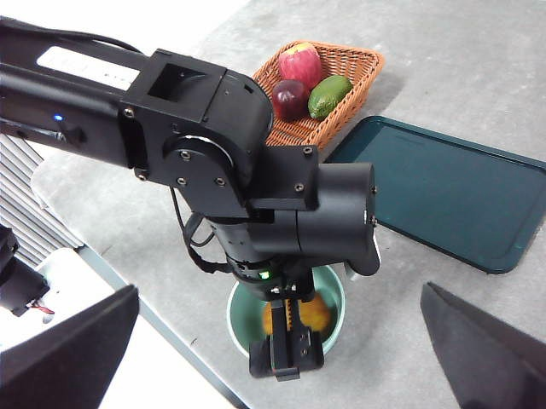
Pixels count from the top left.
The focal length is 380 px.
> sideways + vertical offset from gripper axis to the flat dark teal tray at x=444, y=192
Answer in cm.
right 20.0 centimeters; down 8.5 centimeters
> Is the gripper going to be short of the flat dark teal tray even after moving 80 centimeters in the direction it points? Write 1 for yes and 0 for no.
0
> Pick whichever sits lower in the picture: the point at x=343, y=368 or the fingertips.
the point at x=343, y=368
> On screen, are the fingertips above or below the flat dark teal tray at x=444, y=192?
below
